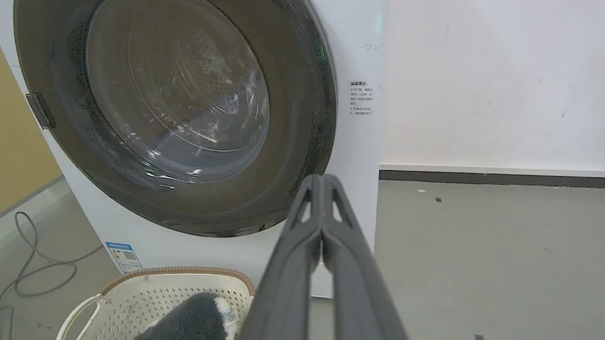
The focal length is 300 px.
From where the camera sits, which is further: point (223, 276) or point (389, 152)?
point (389, 152)

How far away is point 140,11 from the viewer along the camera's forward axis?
0.420 metres

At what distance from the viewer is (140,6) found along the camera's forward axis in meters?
0.414

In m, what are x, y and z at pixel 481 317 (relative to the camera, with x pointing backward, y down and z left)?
(-0.601, 0.312, -0.374)

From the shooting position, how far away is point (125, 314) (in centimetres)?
59.3

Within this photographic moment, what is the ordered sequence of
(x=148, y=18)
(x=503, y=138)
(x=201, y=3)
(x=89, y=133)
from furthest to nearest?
(x=503, y=138) > (x=89, y=133) > (x=148, y=18) > (x=201, y=3)

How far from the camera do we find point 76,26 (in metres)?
0.426

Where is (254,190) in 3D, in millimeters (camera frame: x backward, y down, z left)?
(-480, 33, 76)

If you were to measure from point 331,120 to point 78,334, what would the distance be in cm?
57.7

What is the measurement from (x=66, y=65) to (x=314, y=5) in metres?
0.394

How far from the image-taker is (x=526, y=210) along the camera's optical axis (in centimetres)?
85.7

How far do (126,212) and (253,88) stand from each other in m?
0.393

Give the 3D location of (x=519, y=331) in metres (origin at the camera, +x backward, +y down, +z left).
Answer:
(-0.565, 0.326, -0.434)

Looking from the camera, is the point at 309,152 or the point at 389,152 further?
the point at 389,152

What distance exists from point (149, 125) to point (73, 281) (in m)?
0.566

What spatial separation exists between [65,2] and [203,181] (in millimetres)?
315

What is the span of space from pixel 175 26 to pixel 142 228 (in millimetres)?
423

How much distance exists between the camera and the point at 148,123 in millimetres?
542

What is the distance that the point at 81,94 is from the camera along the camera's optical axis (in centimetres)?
48.7

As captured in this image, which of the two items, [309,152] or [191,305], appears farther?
[191,305]

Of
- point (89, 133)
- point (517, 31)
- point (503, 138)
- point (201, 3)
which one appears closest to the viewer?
point (201, 3)

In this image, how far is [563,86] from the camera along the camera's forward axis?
784 millimetres

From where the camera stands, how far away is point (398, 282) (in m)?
0.699
